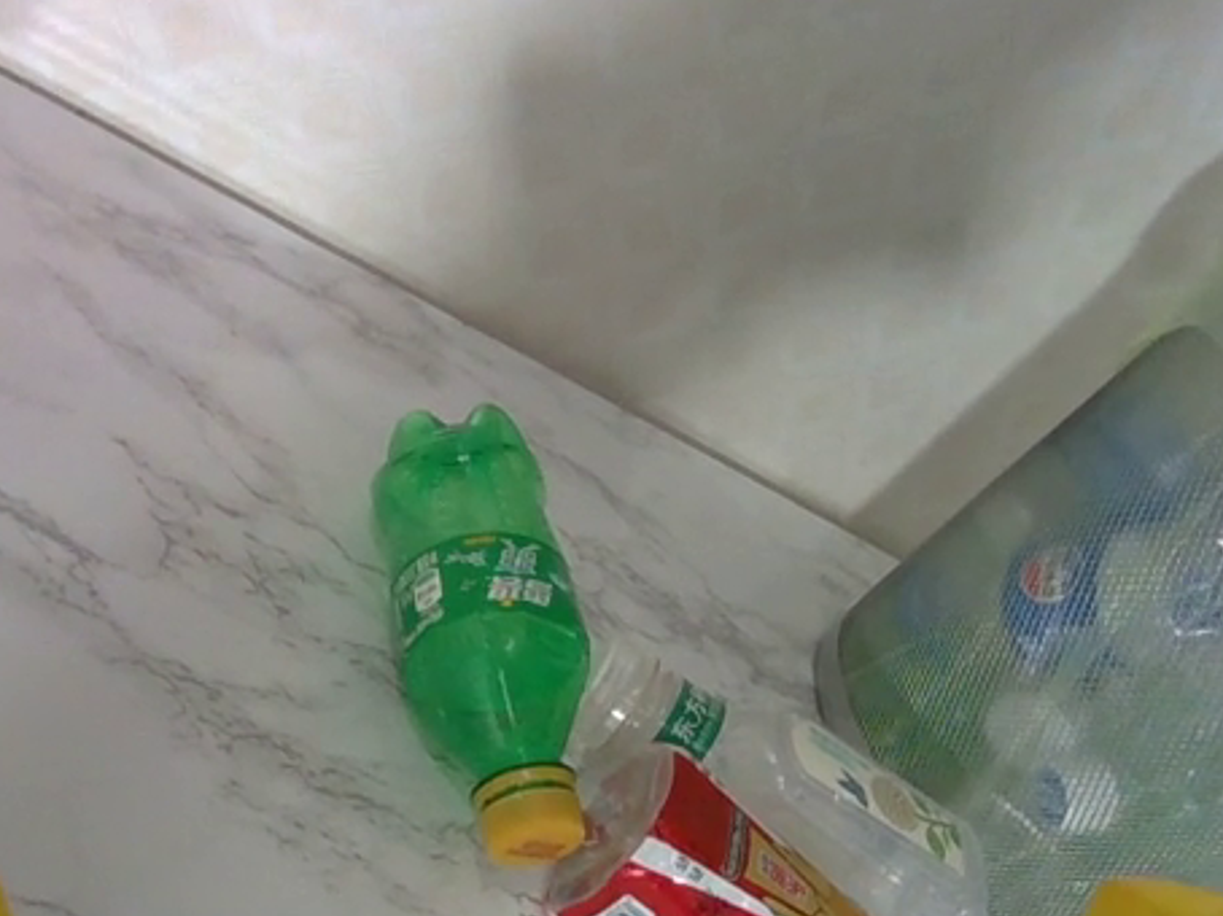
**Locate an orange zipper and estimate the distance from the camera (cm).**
not visible

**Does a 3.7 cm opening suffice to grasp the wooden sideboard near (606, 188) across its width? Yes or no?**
not in frame

